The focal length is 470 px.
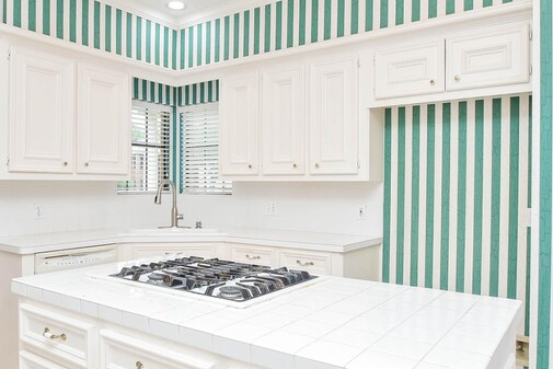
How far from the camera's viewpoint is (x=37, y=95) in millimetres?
3156

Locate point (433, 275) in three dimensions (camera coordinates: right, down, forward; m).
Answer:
(1.06, 0.62, 3.24)

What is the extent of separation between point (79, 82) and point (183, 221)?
1.75 metres

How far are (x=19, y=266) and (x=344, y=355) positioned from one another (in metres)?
2.42

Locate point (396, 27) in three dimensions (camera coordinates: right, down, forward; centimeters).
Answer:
(77, -100, 305)

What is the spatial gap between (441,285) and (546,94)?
1.42 m

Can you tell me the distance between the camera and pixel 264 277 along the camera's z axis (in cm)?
178

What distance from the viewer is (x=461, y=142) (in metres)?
3.13

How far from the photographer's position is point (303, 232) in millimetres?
3733

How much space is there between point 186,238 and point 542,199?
92.0 inches

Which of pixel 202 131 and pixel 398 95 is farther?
pixel 202 131

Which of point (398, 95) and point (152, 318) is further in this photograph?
point (398, 95)

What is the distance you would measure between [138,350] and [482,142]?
2.52 metres

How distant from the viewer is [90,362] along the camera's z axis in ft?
4.96

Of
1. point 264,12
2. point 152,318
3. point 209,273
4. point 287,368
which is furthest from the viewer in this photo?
point 264,12

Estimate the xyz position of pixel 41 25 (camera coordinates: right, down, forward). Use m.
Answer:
(-1.70, -1.14, 3.30)

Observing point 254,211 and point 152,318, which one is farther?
point 254,211

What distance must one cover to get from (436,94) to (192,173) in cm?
255

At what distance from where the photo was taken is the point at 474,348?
3.73ft

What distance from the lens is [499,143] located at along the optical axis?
2999mm

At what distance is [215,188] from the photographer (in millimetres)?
4481

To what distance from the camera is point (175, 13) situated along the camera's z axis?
4261 mm

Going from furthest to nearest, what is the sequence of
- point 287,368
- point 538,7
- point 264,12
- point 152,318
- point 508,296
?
point 264,12 → point 508,296 → point 538,7 → point 152,318 → point 287,368
